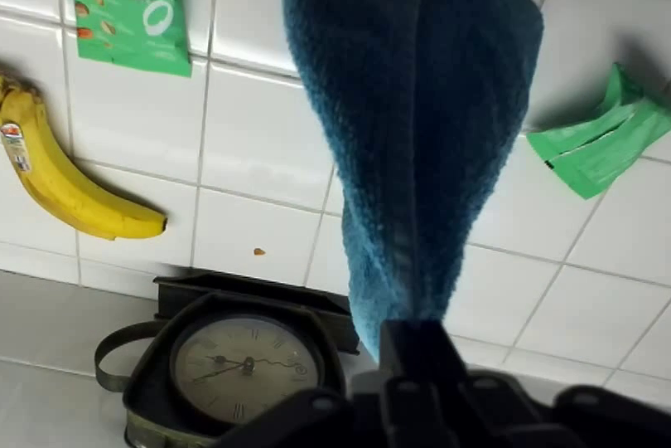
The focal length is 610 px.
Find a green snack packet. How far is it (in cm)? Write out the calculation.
Location: (129, 14)
Edge pixels: (77, 30), (185, 30)
Apparent span = 185 − 77 = 108 px
Physical span ≈ 8.2 cm
Depth = focal length × physical span / apparent span = 610 × 8.2 / 108 = 46.3 cm
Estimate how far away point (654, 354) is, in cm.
60.9
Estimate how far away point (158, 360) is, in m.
0.507
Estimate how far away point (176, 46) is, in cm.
44.2
